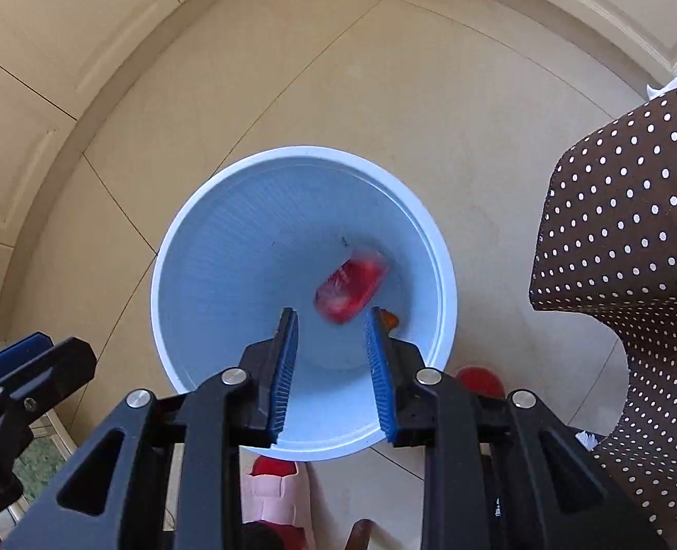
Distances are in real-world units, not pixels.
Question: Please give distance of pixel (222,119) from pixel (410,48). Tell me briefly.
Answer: My estimate is 417 mm.

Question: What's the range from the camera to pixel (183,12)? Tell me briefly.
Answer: Around 580 mm.

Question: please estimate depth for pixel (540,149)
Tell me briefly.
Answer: Looks like 456 mm.

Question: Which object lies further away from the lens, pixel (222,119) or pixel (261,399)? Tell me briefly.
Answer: That would be pixel (222,119).

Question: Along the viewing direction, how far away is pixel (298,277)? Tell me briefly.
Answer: About 459 mm from the camera.

